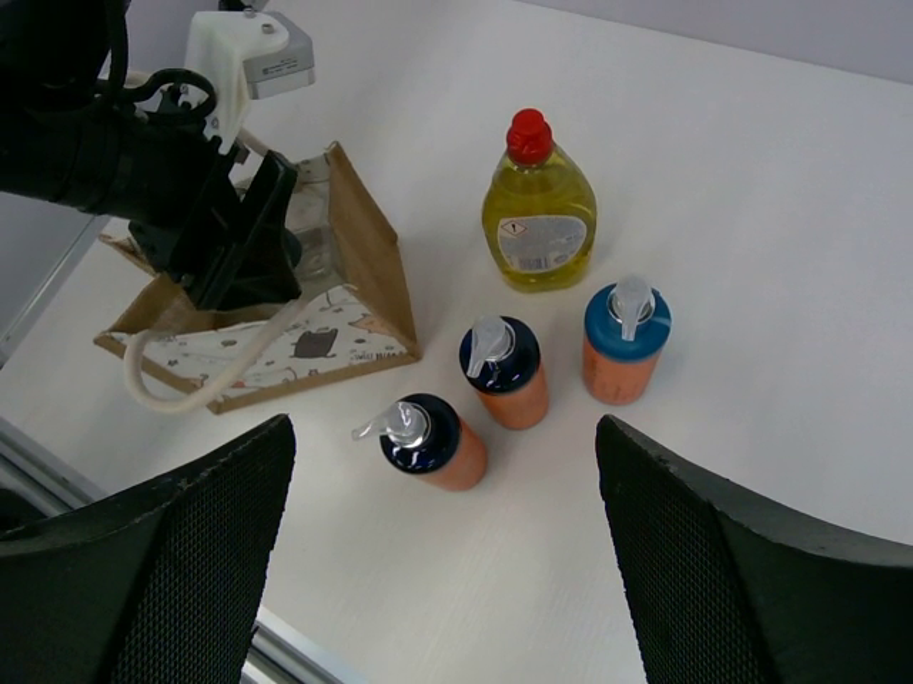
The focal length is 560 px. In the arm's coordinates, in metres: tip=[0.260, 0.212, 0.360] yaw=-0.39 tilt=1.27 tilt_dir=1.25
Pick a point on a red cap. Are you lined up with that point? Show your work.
Red cap: pixel (531, 134)
Where the gripper would land if lowered straight down: (528, 525)
Error right in the image ~ 0.025 m
Error up in the image ~ 0.217 m
Image right, in the arm's axes = (cos(yaw), sin(yaw)) = (cos(-0.39), sin(-0.39)) = (0.925, -0.380)
Image up, in the arm's axes = (-sin(yaw), cos(yaw)) = (0.380, 0.925)
Move = error right * image right + error up * image up = 0.025 * (0.925, -0.380) + 0.217 * (0.380, 0.925) = (0.106, 0.191) m
Goal = tip + move = (0.260, 0.212) + (0.106, 0.191) = (0.366, 0.403) m
Distance to move = sqrt(0.106**2 + 0.191**2) = 0.218 m
Lined up (within 0.02 m)? 0.218 >= 0.02, so no
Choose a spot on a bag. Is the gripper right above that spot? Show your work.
Bag: pixel (350, 328)
Where the gripper would land if lowered straight down: (528, 525)
Error right in the image ~ -0.137 m
Error up in the image ~ 0.155 m
Image right, in the arm's axes = (cos(yaw), sin(yaw)) = (cos(-0.39), sin(-0.39)) = (0.925, -0.380)
Image up, in the arm's axes = (-sin(yaw), cos(yaw)) = (0.380, 0.925)
Move = error right * image right + error up * image up = -0.137 * (0.925, -0.380) + 0.155 * (0.380, 0.925) = (-0.068, 0.195) m
Goal = tip + move = (0.260, 0.212) + (-0.068, 0.195) = (0.192, 0.407) m
Distance to move = sqrt((-0.068)**2 + 0.195**2) = 0.207 m
Lined up (within 0.02 m)? 0.207 >= 0.02, so no
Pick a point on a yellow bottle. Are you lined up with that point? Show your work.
Yellow bottle: pixel (539, 203)
Where the gripper would land if lowered straight down: (528, 525)
Error right in the image ~ 0.028 m
Error up in the image ~ 0.211 m
Image right, in the arm's axes = (cos(yaw), sin(yaw)) = (cos(-0.39), sin(-0.39)) = (0.925, -0.380)
Image up, in the arm's axes = (-sin(yaw), cos(yaw)) = (0.380, 0.925)
Move = error right * image right + error up * image up = 0.028 * (0.925, -0.380) + 0.211 * (0.380, 0.925) = (0.106, 0.185) m
Goal = tip + move = (0.260, 0.212) + (0.106, 0.185) = (0.366, 0.397) m
Distance to move = sqrt(0.106**2 + 0.185**2) = 0.213 m
Lined up (within 0.02 m)? 0.213 >= 0.02, so no
